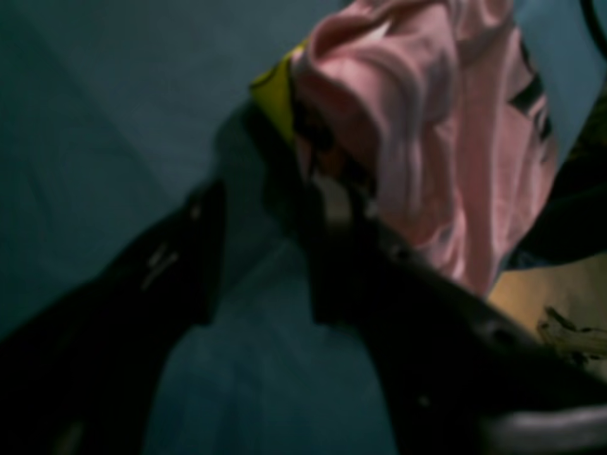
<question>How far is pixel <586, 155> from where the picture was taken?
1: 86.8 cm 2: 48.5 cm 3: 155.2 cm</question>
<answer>1</answer>
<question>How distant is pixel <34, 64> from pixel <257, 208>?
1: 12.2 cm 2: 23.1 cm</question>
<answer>1</answer>
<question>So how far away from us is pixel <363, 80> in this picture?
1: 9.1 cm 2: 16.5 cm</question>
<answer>2</answer>
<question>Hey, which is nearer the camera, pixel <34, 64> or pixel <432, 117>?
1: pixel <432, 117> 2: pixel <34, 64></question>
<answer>2</answer>
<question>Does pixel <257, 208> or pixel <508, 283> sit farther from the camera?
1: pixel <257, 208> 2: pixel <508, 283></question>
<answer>2</answer>
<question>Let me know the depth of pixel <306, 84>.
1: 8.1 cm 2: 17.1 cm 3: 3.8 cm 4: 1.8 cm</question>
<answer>2</answer>
